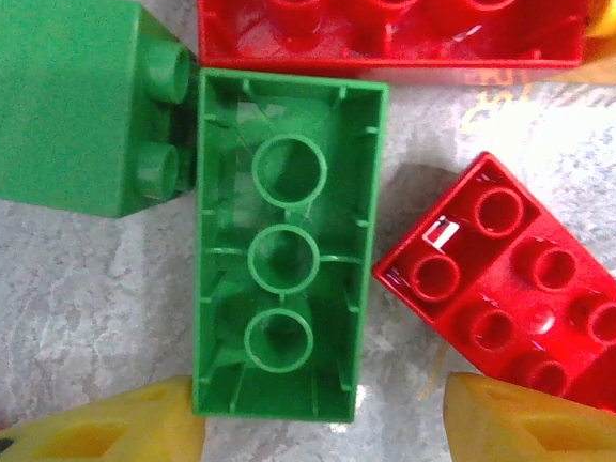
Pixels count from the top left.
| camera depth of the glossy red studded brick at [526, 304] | 8cm. |
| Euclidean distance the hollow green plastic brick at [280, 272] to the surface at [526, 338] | 5cm. |
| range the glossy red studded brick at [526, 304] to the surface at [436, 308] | 2cm. |
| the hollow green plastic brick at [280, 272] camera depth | 9cm. |
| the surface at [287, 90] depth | 8cm. |
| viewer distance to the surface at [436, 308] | 8cm. |
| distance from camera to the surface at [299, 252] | 9cm. |
